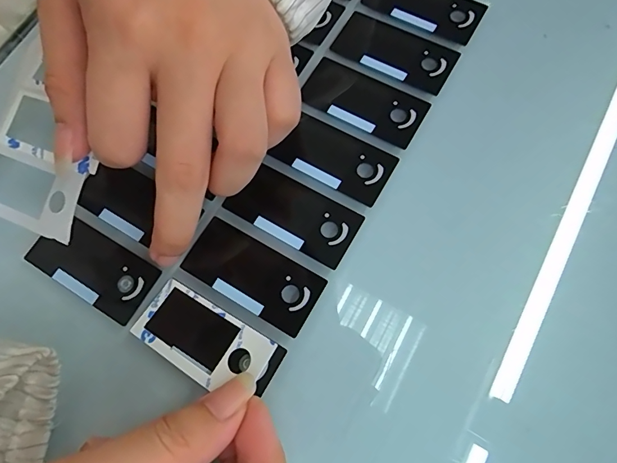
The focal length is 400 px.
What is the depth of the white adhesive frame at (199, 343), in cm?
15.9
